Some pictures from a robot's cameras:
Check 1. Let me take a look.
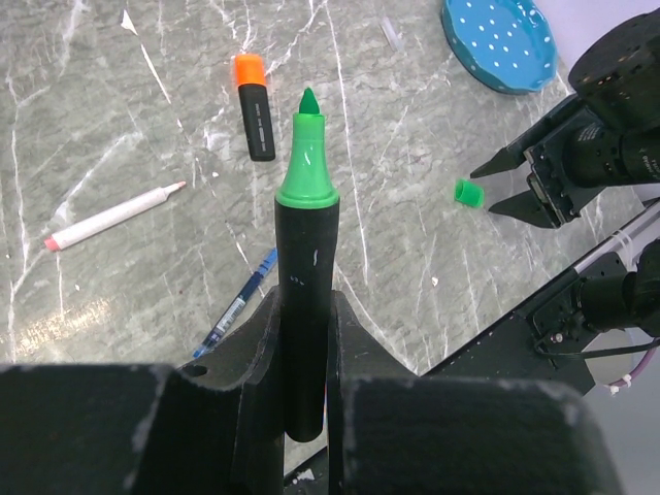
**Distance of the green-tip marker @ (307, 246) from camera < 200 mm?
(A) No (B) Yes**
B

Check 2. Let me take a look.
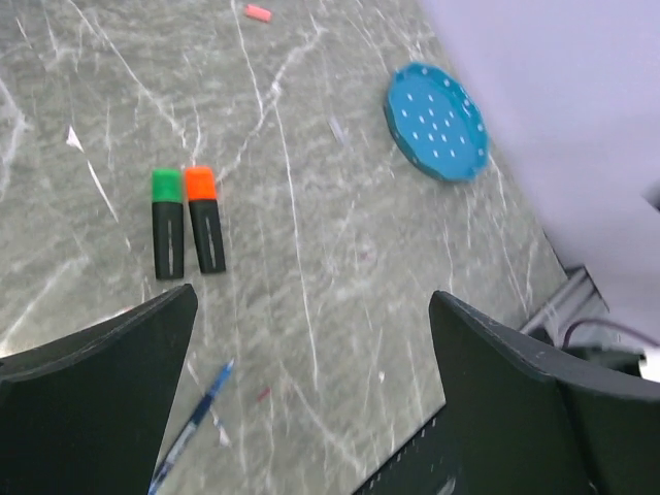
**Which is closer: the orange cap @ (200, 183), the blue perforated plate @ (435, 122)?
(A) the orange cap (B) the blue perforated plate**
A

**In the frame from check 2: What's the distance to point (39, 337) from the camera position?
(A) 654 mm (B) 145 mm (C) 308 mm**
C

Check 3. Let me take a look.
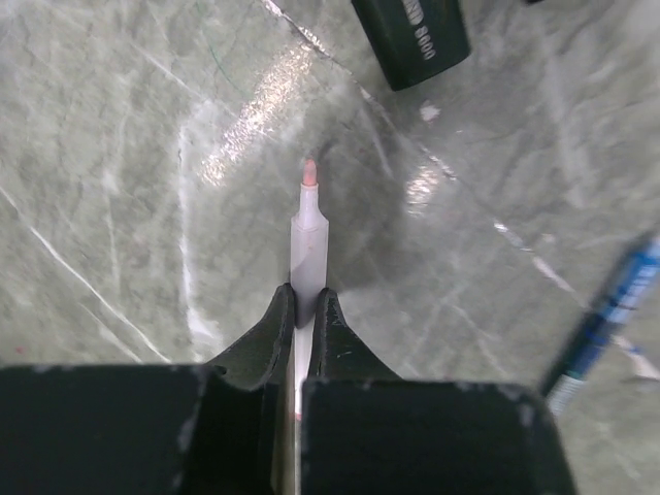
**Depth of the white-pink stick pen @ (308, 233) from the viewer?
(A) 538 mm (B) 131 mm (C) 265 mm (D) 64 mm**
B

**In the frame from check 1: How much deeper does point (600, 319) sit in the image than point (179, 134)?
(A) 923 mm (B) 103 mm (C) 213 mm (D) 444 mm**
B

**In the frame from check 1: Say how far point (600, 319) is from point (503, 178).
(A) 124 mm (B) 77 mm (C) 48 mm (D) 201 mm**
D

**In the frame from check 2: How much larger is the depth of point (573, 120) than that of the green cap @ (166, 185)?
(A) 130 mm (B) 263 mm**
B

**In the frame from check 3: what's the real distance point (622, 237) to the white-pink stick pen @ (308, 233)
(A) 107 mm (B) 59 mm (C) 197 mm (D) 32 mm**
A

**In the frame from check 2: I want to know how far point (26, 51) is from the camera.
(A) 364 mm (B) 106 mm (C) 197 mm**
A

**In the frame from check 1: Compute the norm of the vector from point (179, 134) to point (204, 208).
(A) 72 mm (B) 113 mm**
A

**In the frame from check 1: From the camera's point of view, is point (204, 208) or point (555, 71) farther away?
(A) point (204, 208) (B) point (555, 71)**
B

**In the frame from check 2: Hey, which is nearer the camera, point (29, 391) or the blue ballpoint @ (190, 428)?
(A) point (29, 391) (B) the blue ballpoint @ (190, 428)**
A

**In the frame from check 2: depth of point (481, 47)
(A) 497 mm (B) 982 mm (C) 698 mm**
C

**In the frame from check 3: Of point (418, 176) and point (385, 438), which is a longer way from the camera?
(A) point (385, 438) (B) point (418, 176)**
B

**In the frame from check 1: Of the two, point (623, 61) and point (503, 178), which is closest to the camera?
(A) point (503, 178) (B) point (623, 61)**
B

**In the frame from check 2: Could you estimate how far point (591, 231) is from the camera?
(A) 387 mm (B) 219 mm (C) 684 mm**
C

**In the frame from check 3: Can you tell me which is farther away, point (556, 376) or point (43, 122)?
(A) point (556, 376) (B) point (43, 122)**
A

